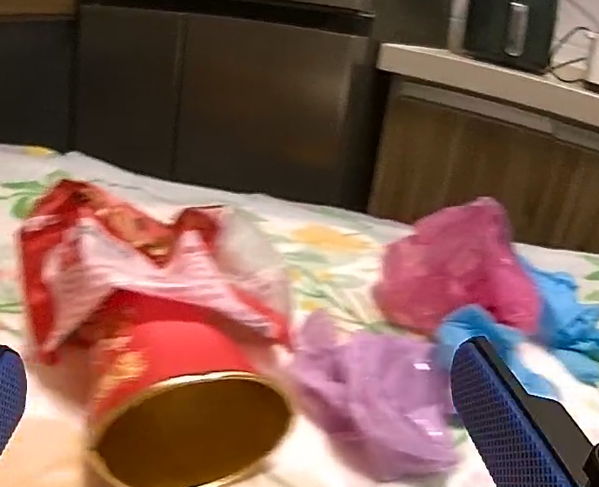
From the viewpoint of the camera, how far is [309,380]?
255 mm

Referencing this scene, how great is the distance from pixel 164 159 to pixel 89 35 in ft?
1.195

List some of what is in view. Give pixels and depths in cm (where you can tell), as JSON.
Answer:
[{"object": "counter", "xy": [594, 103], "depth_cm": 77.1}, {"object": "pink bag", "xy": [455, 268], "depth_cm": 30.0}, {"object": "cup", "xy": [176, 398]}]

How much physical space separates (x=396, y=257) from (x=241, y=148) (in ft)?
2.275

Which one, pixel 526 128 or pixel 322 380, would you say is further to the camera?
pixel 526 128

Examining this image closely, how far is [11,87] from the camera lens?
3.567 ft

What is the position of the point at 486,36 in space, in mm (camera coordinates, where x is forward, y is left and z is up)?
(1086, -434, 456)

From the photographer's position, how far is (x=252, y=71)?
3.033 ft

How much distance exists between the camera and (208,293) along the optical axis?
224 millimetres

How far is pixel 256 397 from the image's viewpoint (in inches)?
8.10

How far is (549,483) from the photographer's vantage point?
7.2cm

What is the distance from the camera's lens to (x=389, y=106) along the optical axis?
967 mm

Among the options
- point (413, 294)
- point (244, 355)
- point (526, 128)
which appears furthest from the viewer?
point (526, 128)

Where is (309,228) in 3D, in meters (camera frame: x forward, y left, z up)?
(0.463, -0.008, 0.013)

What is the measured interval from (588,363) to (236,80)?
80.2 centimetres

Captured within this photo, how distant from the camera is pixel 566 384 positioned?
294mm

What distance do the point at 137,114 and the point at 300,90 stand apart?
15.90 inches

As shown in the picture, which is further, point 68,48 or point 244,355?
point 68,48
